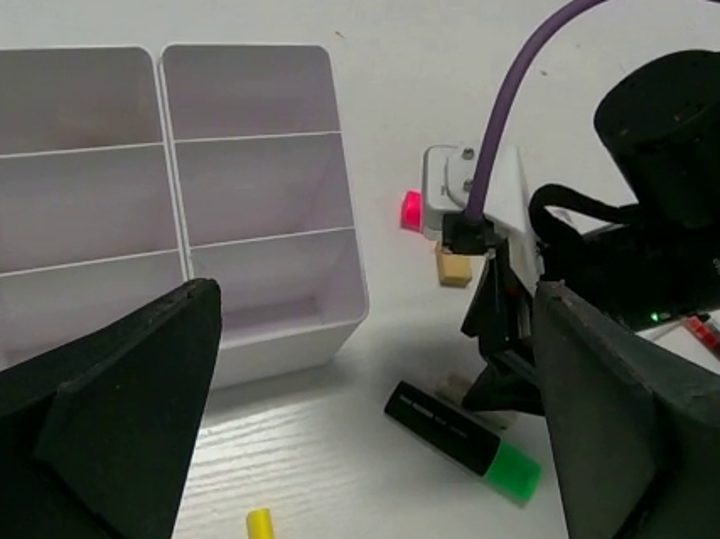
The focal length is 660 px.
Measured only along the gripper's pointing direction, how far away from the fingertips is the yellowish eraser at (452, 268) in inches? No need to be exact. Reply in plain English.
Looks like 8 inches.
from the fingertips, is the yellow-capped pen under 8 inches away
No.
How far does the yellowish eraser at (452, 268) sit to either side of the jaws in inches? No need to be exact. Reply in plain English.
Close to 2 inches to the right.
